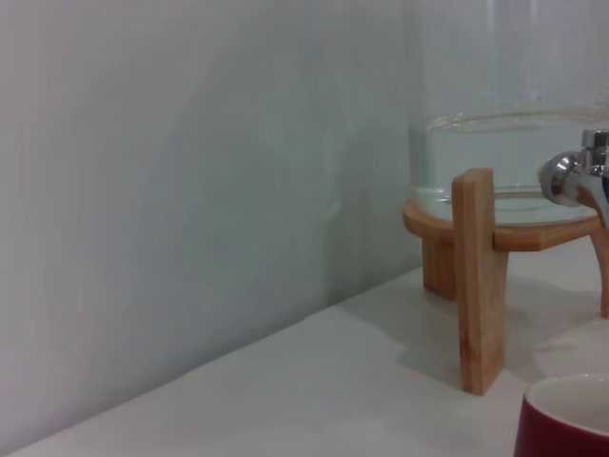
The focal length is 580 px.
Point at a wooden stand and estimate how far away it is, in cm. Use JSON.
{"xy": [466, 251], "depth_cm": 34.4}
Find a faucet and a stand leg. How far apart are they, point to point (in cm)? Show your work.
Faucet: pixel (574, 178), depth ≈ 32.9 cm
Stand leg: pixel (481, 267), depth ≈ 34.8 cm
Gap in the image plane ≈ 6.9 cm
Depth gap = 34.8 − 32.9 = 1.9 cm
Total distance = √(gap in the image plane² + depth gap²) = √(6.9² + 1.9²) = 7.2 cm
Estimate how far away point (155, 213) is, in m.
0.41
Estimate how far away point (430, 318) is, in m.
0.48
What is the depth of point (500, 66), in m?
0.48
